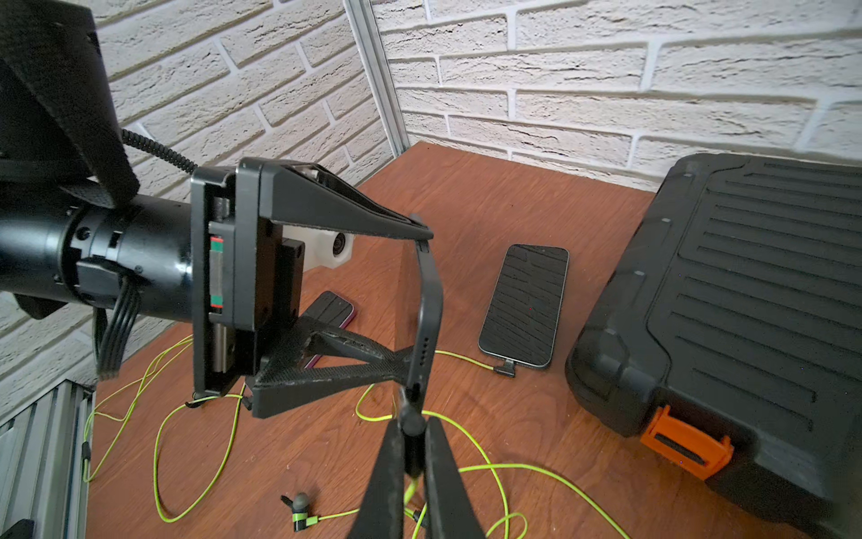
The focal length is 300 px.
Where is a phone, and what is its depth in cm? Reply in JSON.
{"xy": [519, 328], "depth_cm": 30.5}
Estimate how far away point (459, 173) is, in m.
0.553
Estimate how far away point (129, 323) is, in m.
0.123
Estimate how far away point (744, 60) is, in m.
0.271
